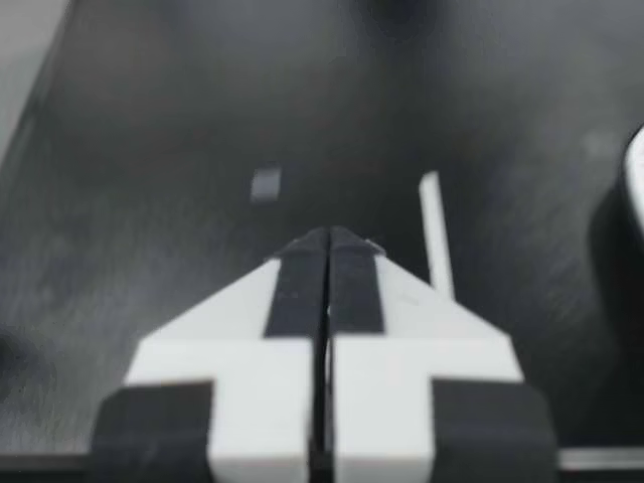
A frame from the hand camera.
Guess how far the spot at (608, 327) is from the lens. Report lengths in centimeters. 31.9cm.
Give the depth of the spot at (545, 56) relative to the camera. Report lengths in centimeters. 44.7cm.
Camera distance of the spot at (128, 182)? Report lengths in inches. 17.3in.
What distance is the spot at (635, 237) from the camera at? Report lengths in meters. 0.322m.
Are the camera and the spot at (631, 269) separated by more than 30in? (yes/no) No.
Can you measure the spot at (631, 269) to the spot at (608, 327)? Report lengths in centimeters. 3.8cm.
